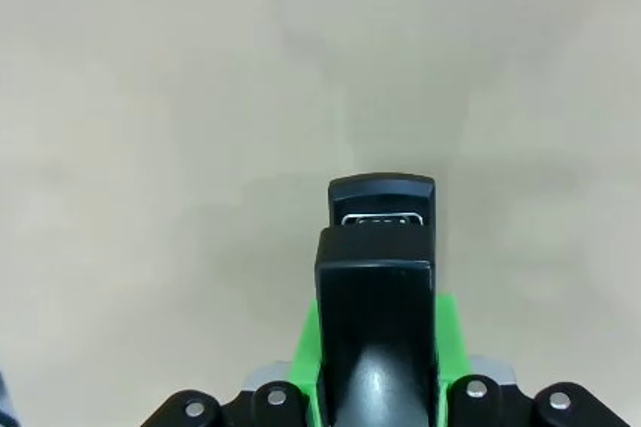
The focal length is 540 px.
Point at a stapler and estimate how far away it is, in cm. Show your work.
Location: (376, 288)
Edges: (321, 343), (436, 340)
Size in the image = √((436 − 321)² + (343 − 340)²) = 115 px
Real size ≈ 2.7 cm
Depth = focal length × real size / size in the image = 540 × 2.7 / 115 = 12.7 cm
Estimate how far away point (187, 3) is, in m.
0.20
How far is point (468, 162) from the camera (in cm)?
20.3
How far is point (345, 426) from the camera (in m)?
0.12
